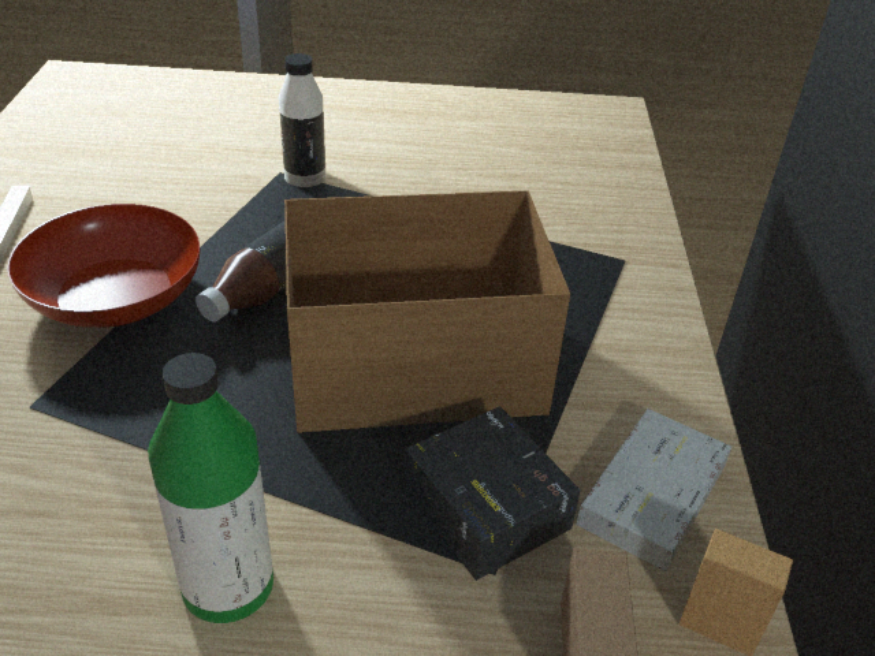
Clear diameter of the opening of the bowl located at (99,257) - 17.3 centimetres
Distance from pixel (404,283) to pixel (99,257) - 32.2 centimetres
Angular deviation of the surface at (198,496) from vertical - 0 deg
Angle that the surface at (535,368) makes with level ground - 90 deg
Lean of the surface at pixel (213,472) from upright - 26 deg
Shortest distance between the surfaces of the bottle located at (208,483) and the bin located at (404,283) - 12.0 centimetres
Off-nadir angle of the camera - 50 deg
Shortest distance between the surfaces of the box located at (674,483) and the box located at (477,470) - 0.6 centimetres
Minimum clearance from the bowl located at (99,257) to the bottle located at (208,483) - 24.6 centimetres
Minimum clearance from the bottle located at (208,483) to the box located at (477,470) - 12.2 centimetres
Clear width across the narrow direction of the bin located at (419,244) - 15.2 centimetres
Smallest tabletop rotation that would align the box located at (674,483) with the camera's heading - 31 deg
